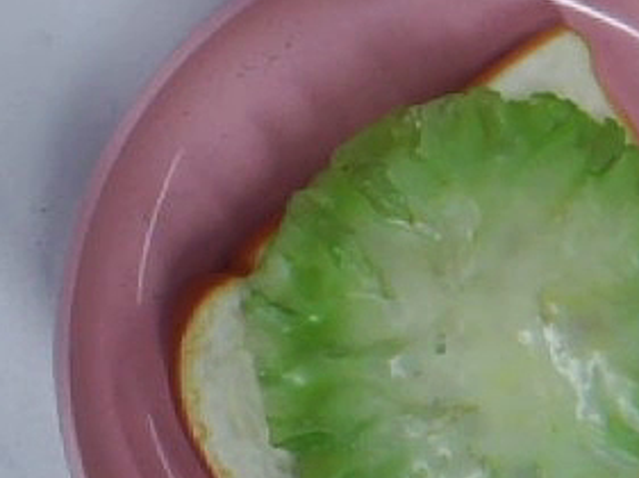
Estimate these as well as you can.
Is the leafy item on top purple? No, it is green.
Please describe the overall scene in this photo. A pink dish holds what appears to be a slice of bread with a brown crust. A ruffled, green and whitish piece resembling lettuce lies on top and covers most of the slice. The dish rests on a pale, plain surface.
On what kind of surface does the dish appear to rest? A plain, pale grey surface.
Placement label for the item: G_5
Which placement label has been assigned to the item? The assigned placement label is G_5.
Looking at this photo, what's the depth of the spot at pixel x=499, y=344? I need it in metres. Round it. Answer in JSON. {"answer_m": 0.27}
